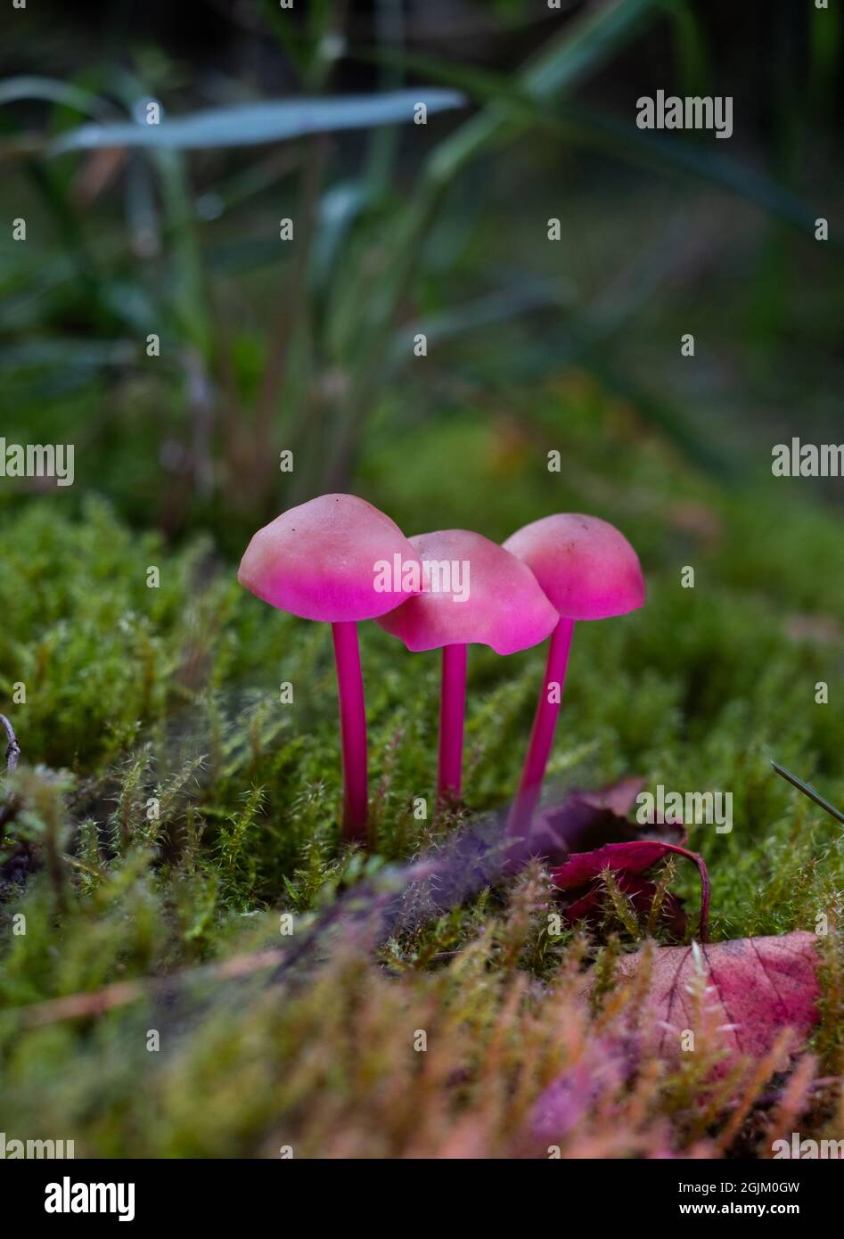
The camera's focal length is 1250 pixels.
camera to the mushroom cap at (485, 605) distance pls
[A] 180 millimetres [B] 115 millimetres
Answer: A
camera to the red fallen leaf at (730, 993) distance pls
[A] 95 millimetres [B] 186 millimetres [C] 718 millimetres [D] 365 millimetres
Answer: B
camera to the pink mushroom at (340, 596) distance pls
[A] 176 millimetres [B] 276 millimetres
Answer: A
